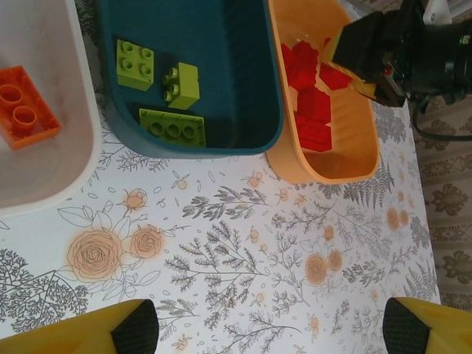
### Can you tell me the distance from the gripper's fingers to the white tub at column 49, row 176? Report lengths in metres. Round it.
Roughly 0.22 m.

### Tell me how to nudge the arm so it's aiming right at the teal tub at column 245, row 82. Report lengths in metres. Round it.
Jog 0.02 m left and 0.03 m up.

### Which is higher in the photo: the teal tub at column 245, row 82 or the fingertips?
The teal tub at column 245, row 82 is higher in the photo.

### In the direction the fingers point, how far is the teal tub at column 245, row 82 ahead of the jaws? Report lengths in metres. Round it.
Still 0.30 m.

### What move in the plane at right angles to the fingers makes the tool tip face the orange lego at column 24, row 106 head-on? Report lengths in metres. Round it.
0.17 m left and 0.03 m up, then it's aligned.

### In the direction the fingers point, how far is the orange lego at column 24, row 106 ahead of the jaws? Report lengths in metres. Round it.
Roughly 0.15 m ahead of the tips.

